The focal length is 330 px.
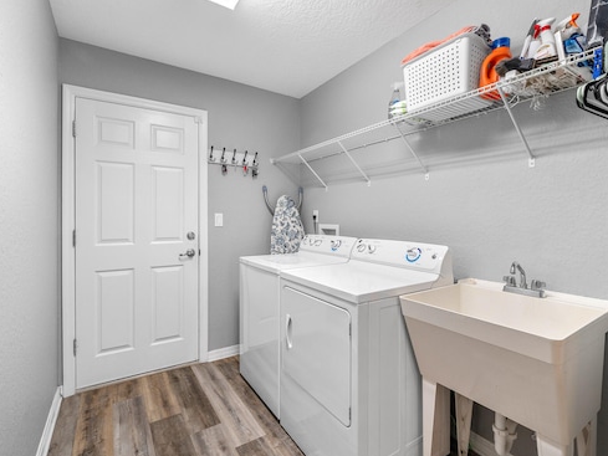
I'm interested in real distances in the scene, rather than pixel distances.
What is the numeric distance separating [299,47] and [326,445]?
2.49 meters

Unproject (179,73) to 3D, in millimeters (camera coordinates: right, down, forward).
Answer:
(-984, -1232, 2843)

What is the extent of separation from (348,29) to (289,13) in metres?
0.40

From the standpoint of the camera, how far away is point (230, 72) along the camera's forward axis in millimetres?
2899

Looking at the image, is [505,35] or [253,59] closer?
[505,35]

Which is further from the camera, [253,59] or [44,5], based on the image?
[253,59]

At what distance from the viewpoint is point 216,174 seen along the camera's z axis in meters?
2.96

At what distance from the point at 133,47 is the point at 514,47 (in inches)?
97.5

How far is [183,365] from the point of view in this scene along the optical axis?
2776mm

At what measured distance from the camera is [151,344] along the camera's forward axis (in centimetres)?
268

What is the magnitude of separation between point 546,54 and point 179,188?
250 cm

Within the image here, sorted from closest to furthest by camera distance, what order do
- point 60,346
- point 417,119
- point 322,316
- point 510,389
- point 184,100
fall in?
point 510,389, point 322,316, point 417,119, point 60,346, point 184,100

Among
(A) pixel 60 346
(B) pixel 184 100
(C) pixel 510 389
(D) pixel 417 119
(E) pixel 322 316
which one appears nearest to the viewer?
(C) pixel 510 389

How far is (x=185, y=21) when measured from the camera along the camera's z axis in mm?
2217

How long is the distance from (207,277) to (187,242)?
1.09 ft

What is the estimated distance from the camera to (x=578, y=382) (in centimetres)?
101

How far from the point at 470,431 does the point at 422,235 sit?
1.12 m

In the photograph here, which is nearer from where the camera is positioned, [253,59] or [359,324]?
[359,324]

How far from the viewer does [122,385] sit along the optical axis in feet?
8.21

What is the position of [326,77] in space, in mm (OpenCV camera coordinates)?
(207, -1276, 2905)

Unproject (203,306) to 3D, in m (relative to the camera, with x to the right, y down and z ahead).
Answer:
(-0.84, 0.67, 2.86)

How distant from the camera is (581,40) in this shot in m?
1.14

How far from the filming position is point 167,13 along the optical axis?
2.14 meters
